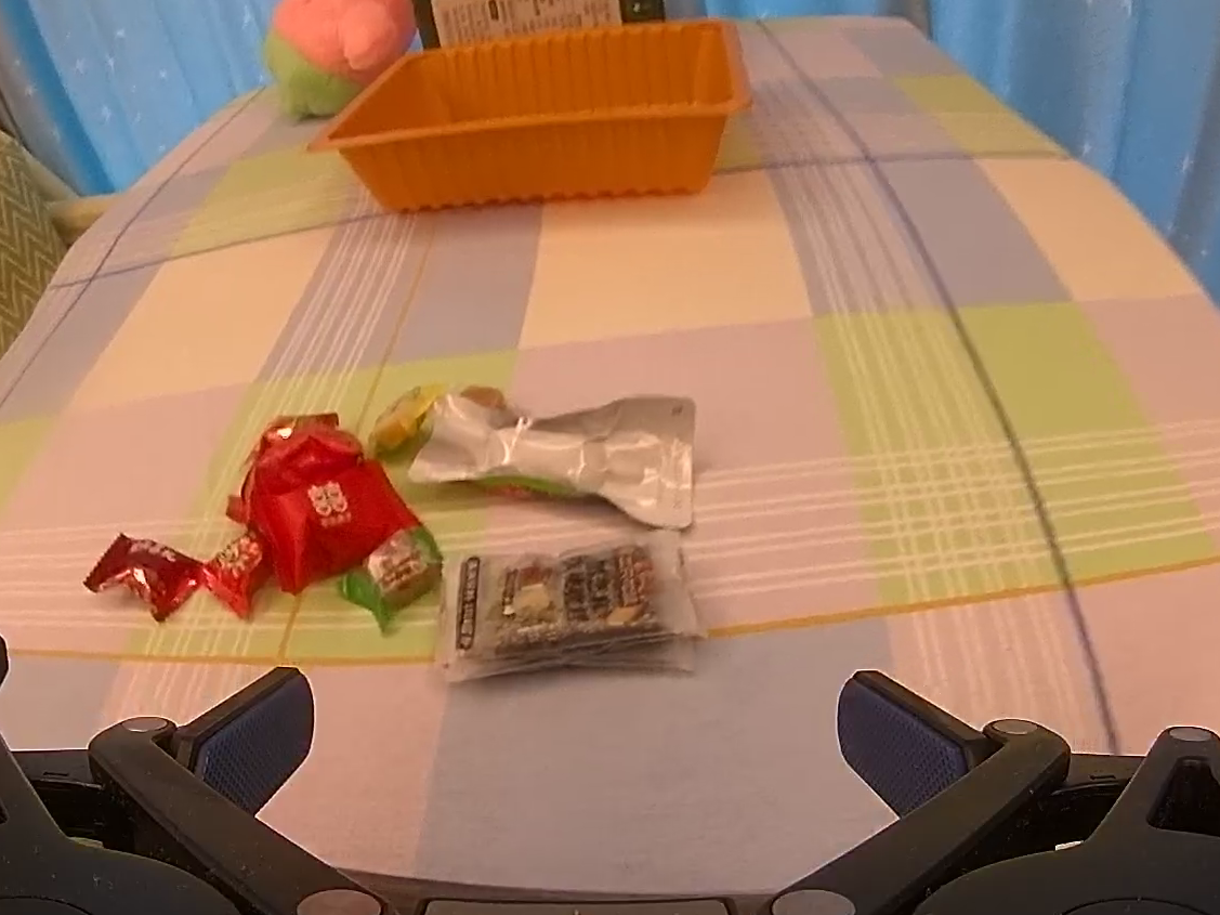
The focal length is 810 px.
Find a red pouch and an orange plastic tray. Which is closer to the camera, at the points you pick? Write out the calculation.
Red pouch: pixel (320, 527), depth ≈ 28.9 cm
Orange plastic tray: pixel (610, 112), depth ≈ 41.6 cm
Compare the depths: 28.9 < 41.6
Closer to the camera: red pouch
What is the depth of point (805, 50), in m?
0.66
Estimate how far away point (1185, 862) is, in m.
0.05
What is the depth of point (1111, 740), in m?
0.21
